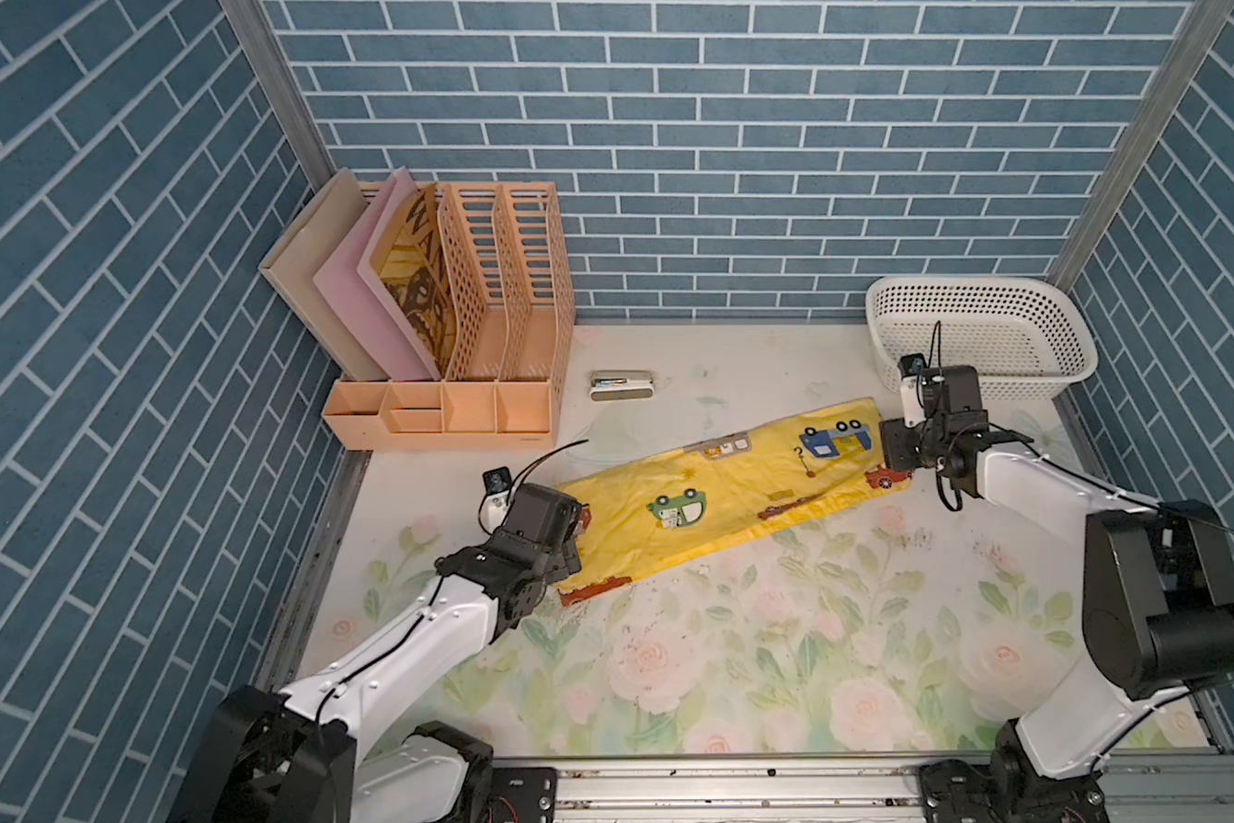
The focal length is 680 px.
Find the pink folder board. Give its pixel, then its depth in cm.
(341, 280), 90.5 cm
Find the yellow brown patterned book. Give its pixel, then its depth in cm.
(417, 261), 101.8 cm
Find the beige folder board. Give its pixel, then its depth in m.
(297, 260), 0.902 m
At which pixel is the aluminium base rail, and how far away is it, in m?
(1112, 802), 0.765 m
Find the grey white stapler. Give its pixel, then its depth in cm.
(602, 385), 111.2 cm
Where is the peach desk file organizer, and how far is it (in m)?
(511, 257), 1.104 m
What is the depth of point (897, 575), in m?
0.93
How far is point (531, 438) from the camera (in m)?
1.03
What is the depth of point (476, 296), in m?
1.18
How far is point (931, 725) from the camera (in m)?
0.81
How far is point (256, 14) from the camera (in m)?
0.84
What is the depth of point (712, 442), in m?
1.05
